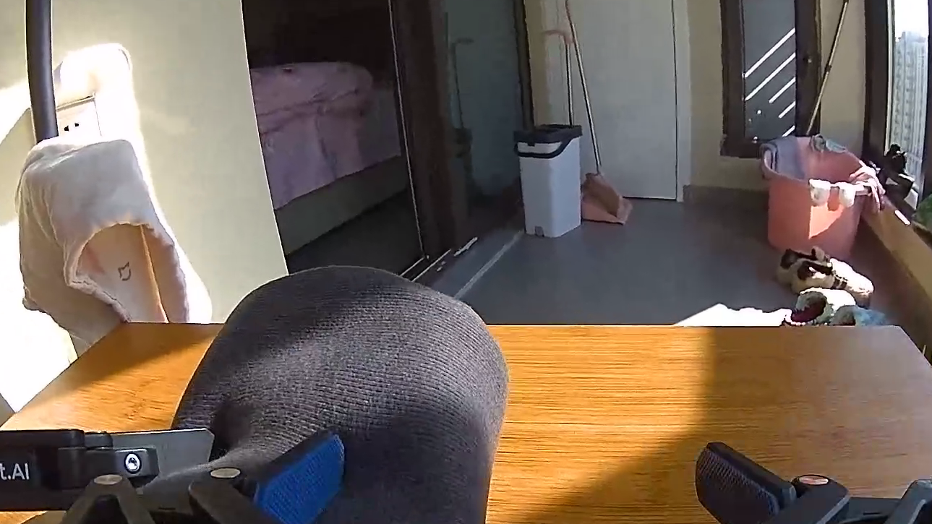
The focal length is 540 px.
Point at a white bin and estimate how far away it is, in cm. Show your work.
Position in the image: (549, 180)
Opposite edges: (547, 126), (548, 237)
Span in the image = sqrt((548 - 547)**2 + (237 - 126)**2) = 111 px
Physical span ~ 42.6 cm
Distance from the camera = focal length * physical span / span in the image = 540 * 42.6 / 111 = 207.2 cm
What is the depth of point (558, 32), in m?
2.152
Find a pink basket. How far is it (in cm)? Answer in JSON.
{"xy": [813, 203], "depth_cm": 157.4}
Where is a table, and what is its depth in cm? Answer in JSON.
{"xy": [695, 390], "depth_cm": 26.0}
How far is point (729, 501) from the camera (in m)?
0.110
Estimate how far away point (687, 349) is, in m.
0.293
